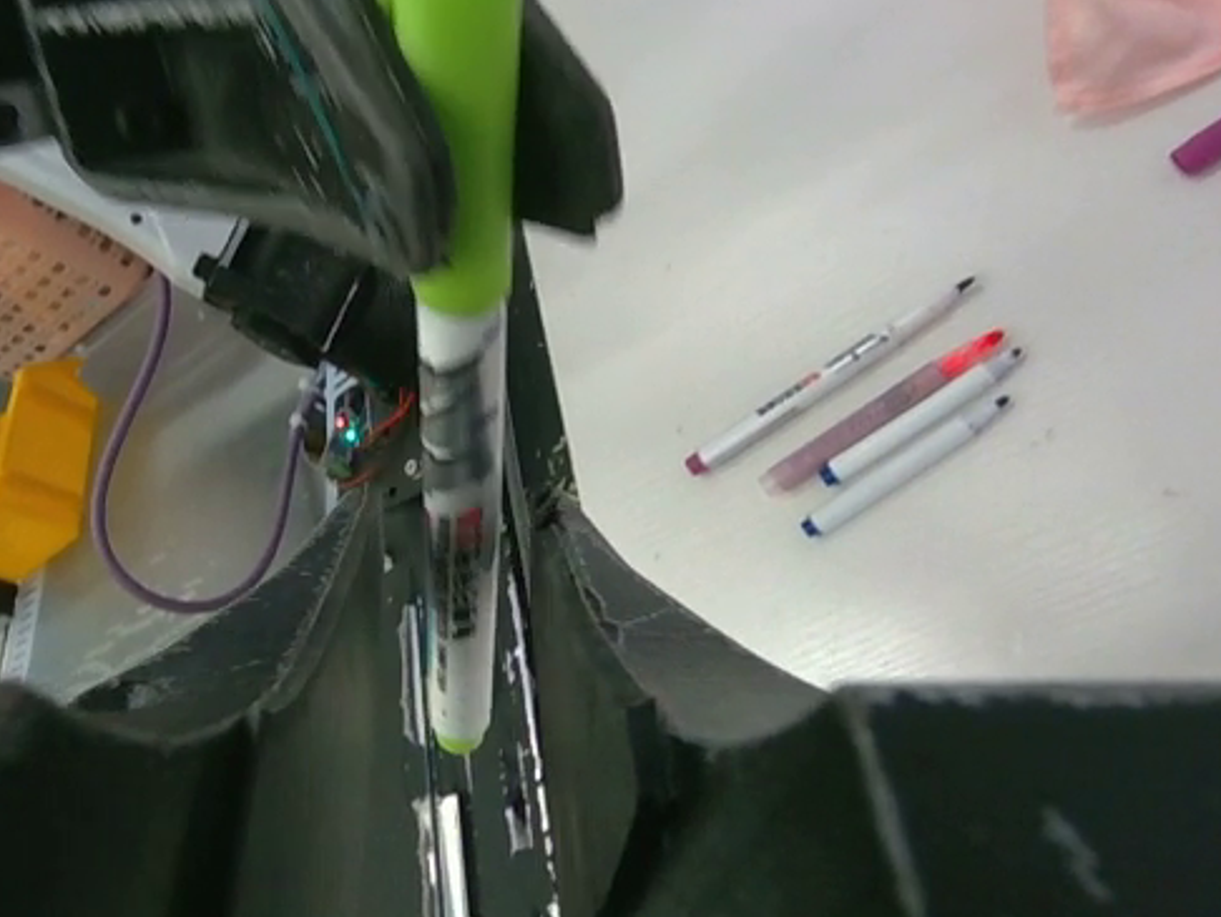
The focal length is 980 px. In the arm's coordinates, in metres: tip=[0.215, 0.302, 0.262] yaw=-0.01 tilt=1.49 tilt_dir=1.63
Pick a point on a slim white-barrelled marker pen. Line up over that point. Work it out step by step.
Slim white-barrelled marker pen: pixel (461, 425)
Where the gripper would land: (959, 772)
Error right in the image ≈ 0.024 m (measured parallel to the ground, though from here the point appears left of the landing spot)
Error up in the image ≈ -0.009 m (measured parallel to the ground, though from here the point appears above the landing spot)
Image right, in the arm's axes = (cos(yaw), sin(yaw)) = (cos(-0.01), sin(-0.01)) = (1.000, -0.010)
Image up, in the arm's axes = (-sin(yaw), cos(yaw)) = (0.010, 1.000)
Move = error right · image right + error up · image up = 0.024 · (1.000, -0.010) + (-0.009) · (0.010, 1.000) = (0.024, -0.009) m
New position = tip + move = (0.215, 0.302) + (0.024, -0.009) = (0.239, 0.293) m
Distance to move = √(0.024² + (-0.009)²) = 0.026 m
Lined up to begin with (within 0.02 m)? 0.026 ≥ 0.02, so no
